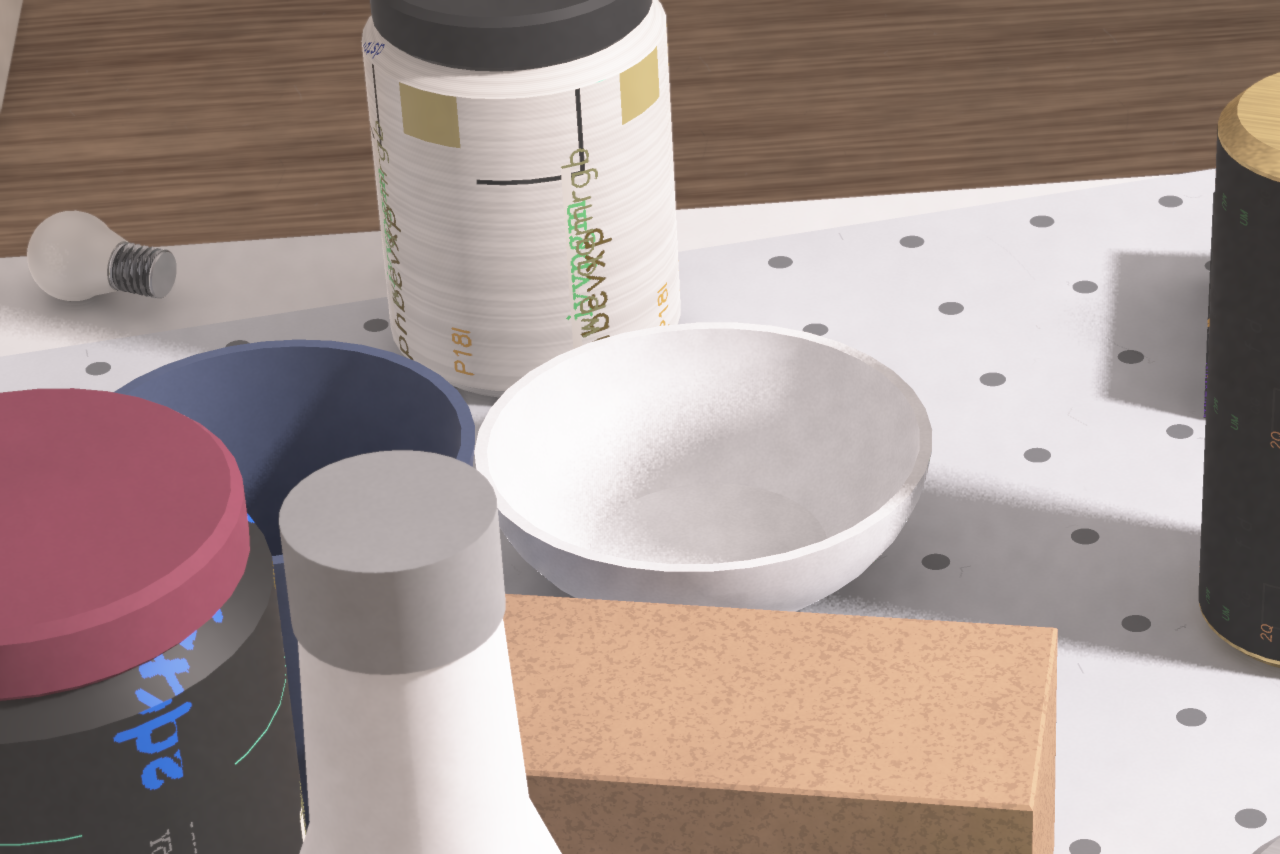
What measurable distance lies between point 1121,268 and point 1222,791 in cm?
23.0

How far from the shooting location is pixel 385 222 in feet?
3.116

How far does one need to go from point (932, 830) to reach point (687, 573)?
12.7 cm

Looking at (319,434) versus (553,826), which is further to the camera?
(319,434)

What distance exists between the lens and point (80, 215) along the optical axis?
1003 mm

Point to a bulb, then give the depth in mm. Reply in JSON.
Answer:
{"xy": [95, 260], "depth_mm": 996}

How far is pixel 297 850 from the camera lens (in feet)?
2.238

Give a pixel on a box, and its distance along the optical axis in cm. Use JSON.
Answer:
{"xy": [782, 730], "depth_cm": 73.3}

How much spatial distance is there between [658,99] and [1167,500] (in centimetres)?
16.5

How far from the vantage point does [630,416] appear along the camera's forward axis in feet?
2.999

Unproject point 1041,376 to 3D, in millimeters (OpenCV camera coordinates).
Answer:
(105, -13, 953)

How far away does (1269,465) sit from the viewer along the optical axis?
0.809m

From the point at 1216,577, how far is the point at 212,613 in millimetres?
290

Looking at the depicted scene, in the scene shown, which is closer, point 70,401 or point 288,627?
point 70,401

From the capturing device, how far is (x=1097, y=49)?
2.625 m

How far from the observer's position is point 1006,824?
71.2 cm

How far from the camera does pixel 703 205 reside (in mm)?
2460

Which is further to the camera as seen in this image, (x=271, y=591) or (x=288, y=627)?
(x=288, y=627)

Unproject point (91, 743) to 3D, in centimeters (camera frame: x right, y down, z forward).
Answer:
(-9.4, 5.4, 62.6)
